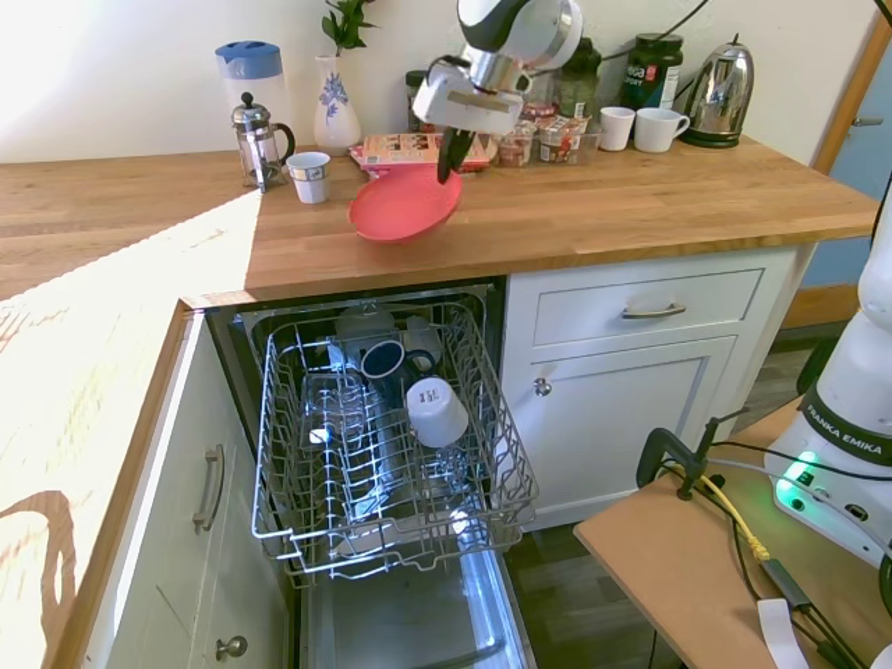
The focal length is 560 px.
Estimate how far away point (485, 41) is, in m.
0.706
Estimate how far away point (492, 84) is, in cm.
84.2
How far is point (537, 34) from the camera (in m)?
0.719
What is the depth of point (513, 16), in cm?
67.9
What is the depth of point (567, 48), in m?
0.754
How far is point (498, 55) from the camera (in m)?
0.743
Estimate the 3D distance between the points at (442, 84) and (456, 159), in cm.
14.4
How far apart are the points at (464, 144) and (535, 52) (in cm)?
21.4
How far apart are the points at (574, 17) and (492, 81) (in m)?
0.147
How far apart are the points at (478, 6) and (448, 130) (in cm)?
23.6
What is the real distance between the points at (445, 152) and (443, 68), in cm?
14.2
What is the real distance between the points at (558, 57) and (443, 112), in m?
0.185
